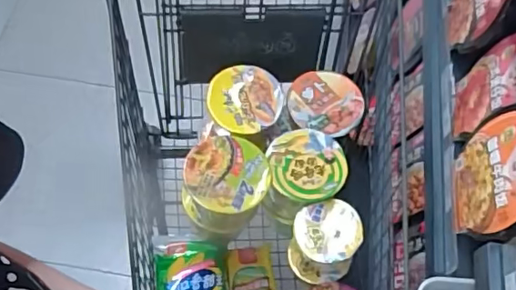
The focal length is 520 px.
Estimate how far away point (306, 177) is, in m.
0.844
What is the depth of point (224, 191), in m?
0.818
